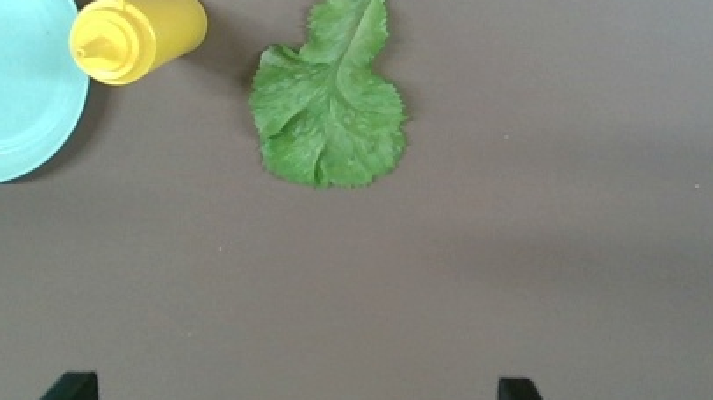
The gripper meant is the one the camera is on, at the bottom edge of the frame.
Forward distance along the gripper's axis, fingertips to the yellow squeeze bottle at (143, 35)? around 220 millimetres
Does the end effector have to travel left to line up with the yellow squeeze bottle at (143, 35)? yes
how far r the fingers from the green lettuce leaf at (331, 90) around 355 millimetres
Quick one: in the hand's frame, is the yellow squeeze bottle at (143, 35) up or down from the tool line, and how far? up: 95 millimetres
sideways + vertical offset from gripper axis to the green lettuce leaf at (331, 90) right: 1 millimetre, up: 60 millimetres
